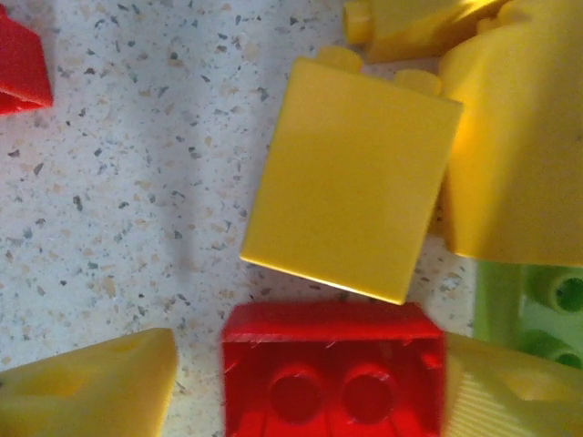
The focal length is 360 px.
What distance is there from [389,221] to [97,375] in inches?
2.44

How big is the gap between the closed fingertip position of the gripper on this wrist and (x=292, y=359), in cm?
1.6

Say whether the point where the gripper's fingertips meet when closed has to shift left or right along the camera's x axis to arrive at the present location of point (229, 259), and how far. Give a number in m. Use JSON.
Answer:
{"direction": "left", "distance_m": 0.018}

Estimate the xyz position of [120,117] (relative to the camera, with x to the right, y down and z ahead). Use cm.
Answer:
(-4.6, -2.7, 9.5)

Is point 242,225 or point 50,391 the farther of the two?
point 242,225

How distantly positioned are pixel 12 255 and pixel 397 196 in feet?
0.345

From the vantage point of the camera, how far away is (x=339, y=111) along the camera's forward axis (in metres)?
0.063

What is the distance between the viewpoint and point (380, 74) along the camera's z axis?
0.304ft

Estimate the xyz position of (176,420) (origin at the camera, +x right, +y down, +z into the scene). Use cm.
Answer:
(-3.3, 5.8, 10.2)

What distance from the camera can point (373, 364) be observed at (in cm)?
7.5

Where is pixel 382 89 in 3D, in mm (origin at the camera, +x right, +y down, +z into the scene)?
(16, -23, 63)

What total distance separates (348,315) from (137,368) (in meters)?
0.049

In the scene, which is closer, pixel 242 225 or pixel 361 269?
pixel 361 269

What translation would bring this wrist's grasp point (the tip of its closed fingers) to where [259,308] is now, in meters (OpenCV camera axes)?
(-0.010, -0.010, 0.000)

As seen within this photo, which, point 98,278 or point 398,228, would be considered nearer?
point 398,228

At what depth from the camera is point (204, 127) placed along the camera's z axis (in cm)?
9.5

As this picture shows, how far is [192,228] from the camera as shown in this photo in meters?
0.097

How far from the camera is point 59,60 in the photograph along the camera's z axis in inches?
3.72

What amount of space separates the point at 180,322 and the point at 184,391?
20mm

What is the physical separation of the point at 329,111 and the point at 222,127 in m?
0.041

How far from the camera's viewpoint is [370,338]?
0.074 meters

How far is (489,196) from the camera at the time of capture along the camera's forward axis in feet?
0.218

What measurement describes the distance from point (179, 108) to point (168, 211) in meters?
0.028

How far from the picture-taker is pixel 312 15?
92 mm
